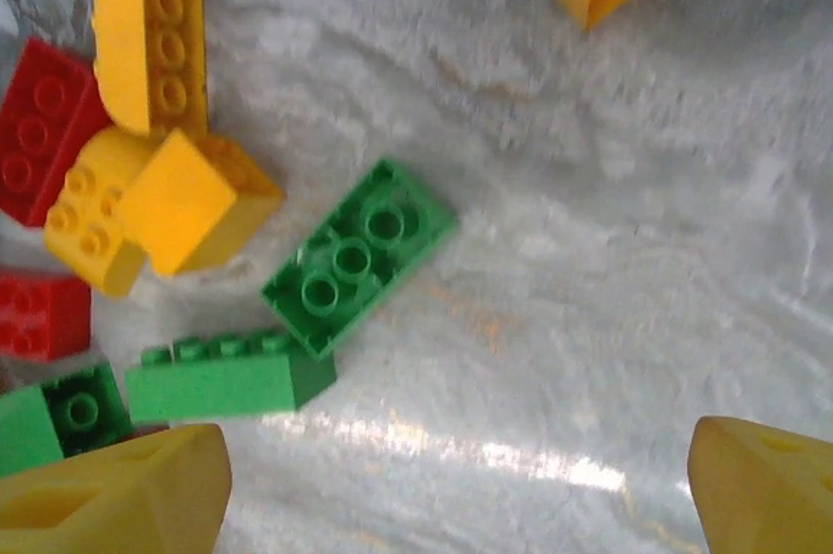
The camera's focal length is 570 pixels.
The lateral shift required before the jaws line up with the green brick seen at 389,224 is 2.2 cm to the left.
The forward distance from the fingertips along the gripper's pointing direction to the green brick seen at 389,224 is 9.8 cm.
